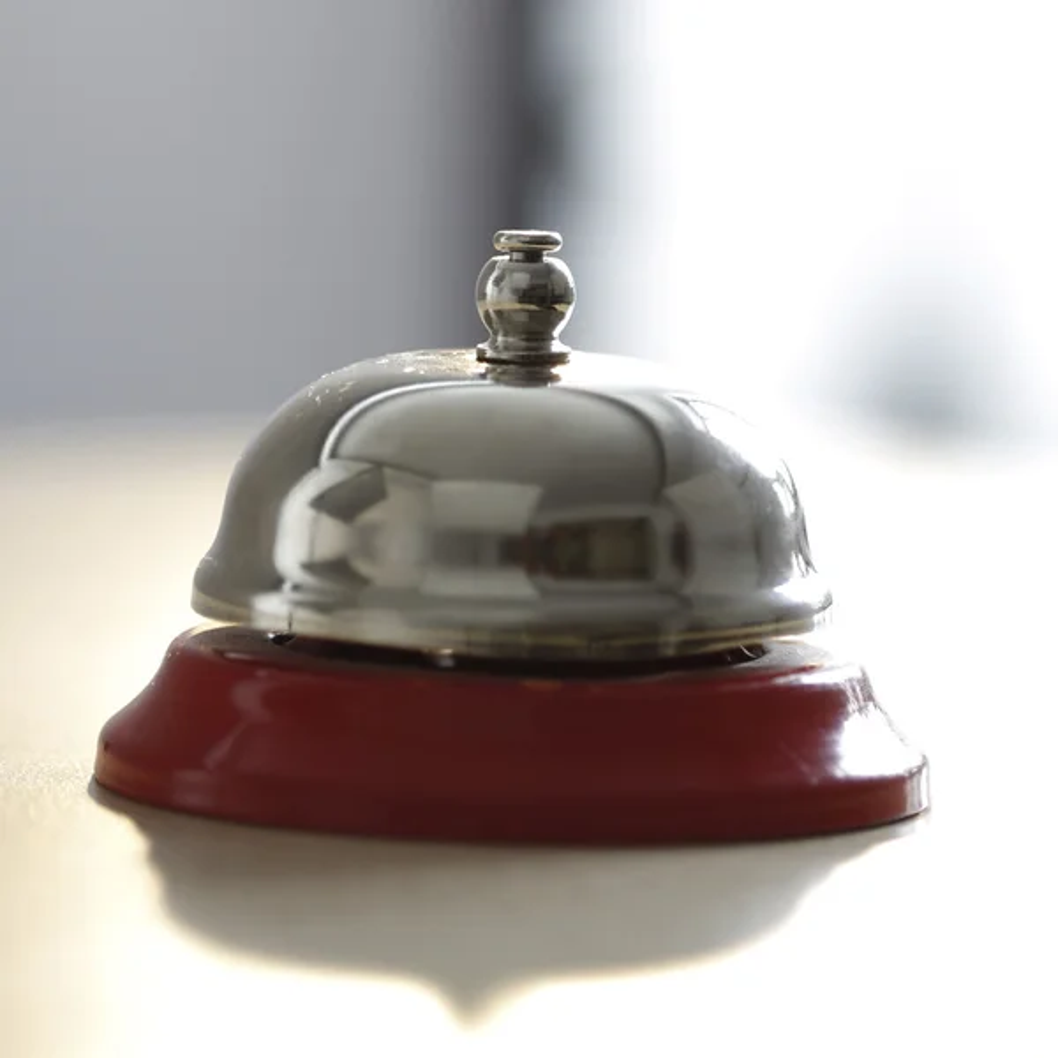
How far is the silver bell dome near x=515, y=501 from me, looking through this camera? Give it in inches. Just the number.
12.1

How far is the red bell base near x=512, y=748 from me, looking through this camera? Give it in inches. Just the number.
11.9

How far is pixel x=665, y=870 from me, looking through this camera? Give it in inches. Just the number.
11.5

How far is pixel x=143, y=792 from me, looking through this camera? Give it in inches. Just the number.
12.4

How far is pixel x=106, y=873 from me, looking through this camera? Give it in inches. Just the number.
11.4

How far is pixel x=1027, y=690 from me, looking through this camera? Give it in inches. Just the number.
15.5

